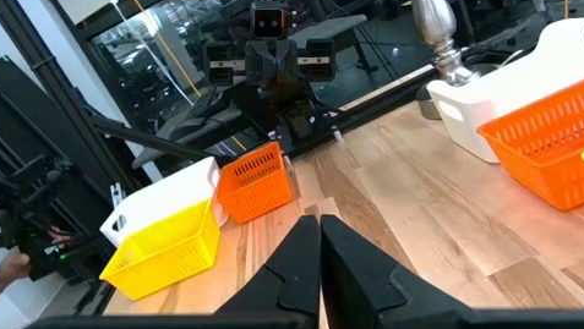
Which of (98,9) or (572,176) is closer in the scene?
(572,176)

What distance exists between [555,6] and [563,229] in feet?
11.73

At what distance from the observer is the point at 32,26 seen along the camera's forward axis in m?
0.66

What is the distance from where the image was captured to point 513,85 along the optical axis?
17.54 inches

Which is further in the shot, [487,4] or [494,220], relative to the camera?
[487,4]

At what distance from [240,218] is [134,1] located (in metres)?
3.43

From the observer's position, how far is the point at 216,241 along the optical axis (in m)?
0.56

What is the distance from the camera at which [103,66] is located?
11.768 feet

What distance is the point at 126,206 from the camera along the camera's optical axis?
2.264 ft

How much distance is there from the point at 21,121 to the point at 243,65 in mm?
2728

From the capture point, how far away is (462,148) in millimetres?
506

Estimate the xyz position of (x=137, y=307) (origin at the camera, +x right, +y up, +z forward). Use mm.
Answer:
(-204, -189, 516)

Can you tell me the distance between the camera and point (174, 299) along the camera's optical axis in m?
0.49

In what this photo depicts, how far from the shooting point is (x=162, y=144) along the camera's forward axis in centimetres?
76.1

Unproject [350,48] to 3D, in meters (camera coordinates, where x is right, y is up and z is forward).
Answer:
(0.163, 0.325, 1.106)

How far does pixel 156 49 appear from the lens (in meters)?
3.56

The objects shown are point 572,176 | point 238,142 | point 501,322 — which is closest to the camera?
point 501,322

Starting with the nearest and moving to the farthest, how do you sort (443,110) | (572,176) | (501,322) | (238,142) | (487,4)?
(501,322) → (572,176) → (443,110) → (238,142) → (487,4)

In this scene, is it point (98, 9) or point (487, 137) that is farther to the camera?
point (98, 9)

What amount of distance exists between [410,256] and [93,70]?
383.8cm

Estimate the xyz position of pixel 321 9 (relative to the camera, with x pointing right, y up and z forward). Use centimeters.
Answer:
(11.6, 61.6, 156.5)

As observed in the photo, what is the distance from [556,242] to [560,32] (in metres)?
0.32

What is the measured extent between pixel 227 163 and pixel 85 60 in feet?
10.95
